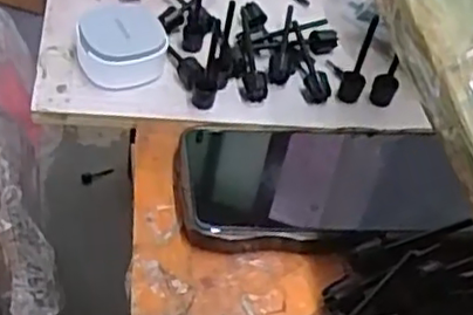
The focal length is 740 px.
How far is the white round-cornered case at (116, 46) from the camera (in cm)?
48.4
